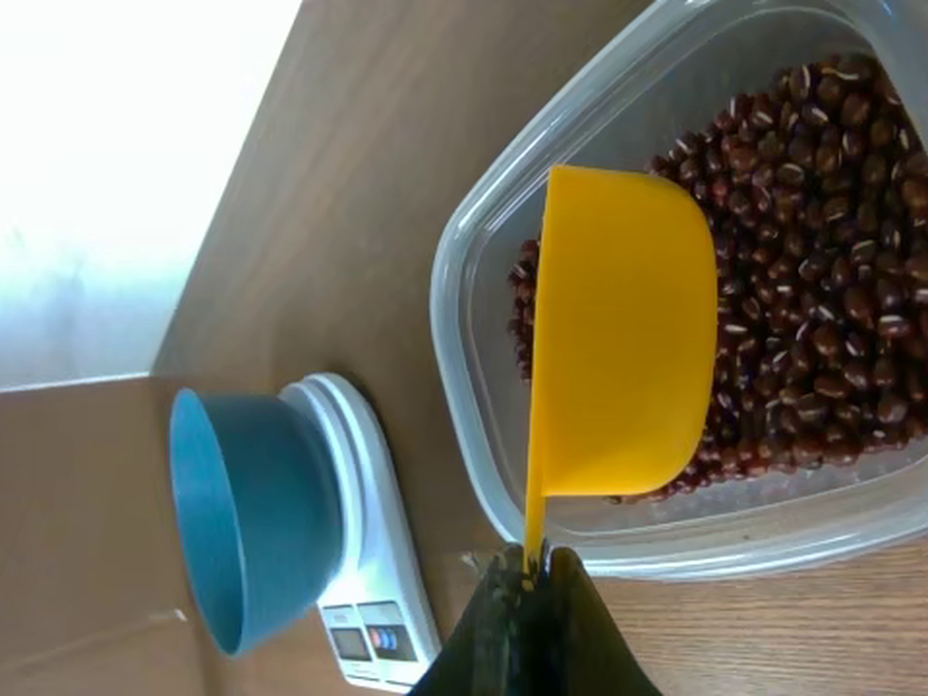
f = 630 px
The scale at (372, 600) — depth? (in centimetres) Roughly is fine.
40 centimetres

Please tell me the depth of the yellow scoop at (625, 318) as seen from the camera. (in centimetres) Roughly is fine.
11 centimetres

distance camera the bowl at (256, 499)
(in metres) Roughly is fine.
0.34 metres

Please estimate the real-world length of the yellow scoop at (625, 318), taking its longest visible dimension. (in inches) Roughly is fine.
2 inches

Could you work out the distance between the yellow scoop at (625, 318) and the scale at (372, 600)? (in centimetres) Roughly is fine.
36 centimetres

